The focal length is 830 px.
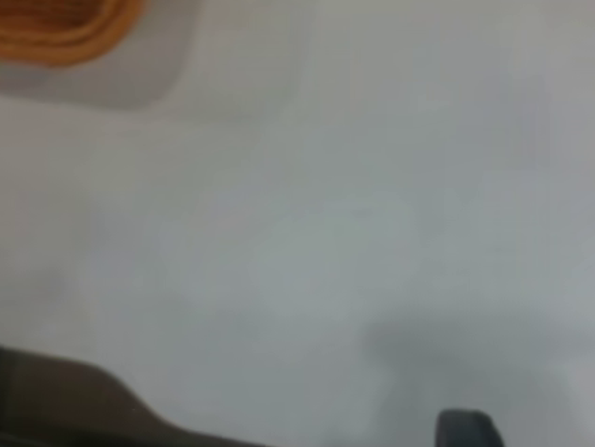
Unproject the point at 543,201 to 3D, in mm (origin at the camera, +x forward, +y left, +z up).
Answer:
(452, -134, 12)

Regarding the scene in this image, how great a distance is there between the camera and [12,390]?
1.312 m

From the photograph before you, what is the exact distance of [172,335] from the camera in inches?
17.91

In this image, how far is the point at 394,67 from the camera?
1.522 ft

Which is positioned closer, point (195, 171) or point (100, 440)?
point (195, 171)

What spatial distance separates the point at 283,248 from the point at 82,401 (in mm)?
942

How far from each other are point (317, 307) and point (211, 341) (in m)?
0.061

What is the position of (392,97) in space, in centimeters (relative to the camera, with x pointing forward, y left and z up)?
(46.2, -5.3, 7.0)

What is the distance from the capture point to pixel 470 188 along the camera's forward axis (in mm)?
455

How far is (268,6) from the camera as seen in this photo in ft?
1.545

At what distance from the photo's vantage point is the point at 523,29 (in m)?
0.462

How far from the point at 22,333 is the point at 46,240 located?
0.174 feet

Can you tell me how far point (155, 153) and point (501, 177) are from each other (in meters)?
0.192

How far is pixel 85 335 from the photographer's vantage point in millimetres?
457

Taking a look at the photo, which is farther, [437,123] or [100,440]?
[100,440]

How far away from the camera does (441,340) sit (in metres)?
0.447

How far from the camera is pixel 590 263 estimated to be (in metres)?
0.447

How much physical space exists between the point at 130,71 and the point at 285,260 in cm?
13.8

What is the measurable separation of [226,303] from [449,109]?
0.534 ft

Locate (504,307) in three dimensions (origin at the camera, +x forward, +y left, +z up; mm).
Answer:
(447, -112, -45)
